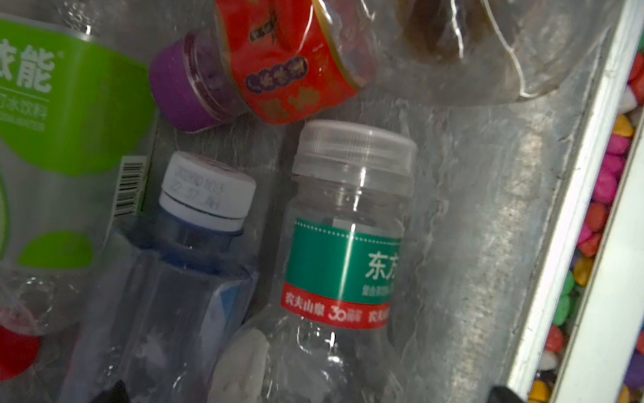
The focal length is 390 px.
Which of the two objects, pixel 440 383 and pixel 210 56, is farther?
pixel 440 383

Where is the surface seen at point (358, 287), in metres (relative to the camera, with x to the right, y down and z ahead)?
(0.011, 0.024, 0.122)

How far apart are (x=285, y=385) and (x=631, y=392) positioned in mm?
136

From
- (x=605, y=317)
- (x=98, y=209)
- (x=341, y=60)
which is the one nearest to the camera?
(x=341, y=60)

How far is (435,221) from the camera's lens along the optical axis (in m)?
0.161

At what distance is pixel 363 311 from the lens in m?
0.123

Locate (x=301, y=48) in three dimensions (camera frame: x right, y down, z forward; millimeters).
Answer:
(-6, -41, 111)

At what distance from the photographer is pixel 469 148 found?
0.157 meters

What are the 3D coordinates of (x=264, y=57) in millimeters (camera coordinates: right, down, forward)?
(-17, -40, 115)

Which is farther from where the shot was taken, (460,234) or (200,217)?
(460,234)

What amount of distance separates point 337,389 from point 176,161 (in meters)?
0.086

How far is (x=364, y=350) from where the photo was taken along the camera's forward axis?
0.125 meters

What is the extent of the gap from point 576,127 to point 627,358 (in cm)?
8.4

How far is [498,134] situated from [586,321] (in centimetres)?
7.5

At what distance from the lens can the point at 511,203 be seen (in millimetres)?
157

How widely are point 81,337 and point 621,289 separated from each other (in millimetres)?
199

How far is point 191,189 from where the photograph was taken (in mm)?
130

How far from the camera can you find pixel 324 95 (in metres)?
0.120

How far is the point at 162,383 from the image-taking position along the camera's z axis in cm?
14.0

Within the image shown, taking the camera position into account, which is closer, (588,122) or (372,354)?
(372,354)

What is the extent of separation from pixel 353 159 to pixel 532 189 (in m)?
0.078

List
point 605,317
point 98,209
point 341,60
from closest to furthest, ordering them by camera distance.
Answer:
point 341,60
point 98,209
point 605,317

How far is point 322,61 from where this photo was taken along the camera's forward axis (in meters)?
0.113
